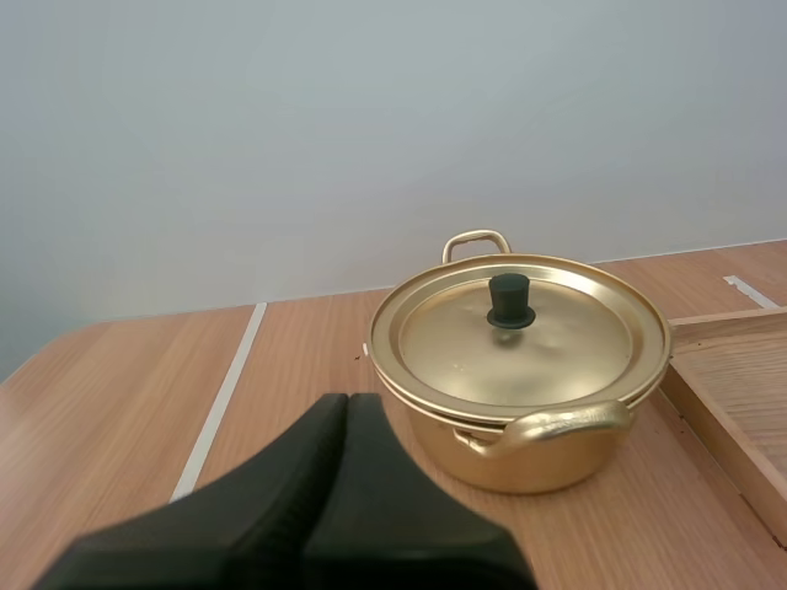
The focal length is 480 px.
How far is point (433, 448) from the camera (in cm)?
26.6
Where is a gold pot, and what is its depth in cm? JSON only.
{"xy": [523, 393], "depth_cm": 23.4}
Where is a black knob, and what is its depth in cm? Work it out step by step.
Pixel: (510, 299)
Edges: (511, 273), (511, 328)
Size in pixels = 328 - 273 = 55 px
Real size ≈ 3.2 cm
Depth = focal length * real size / size in pixels = 480 * 3.2 / 55 = 27.9 cm
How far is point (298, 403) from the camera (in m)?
0.35
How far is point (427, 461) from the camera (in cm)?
29.5
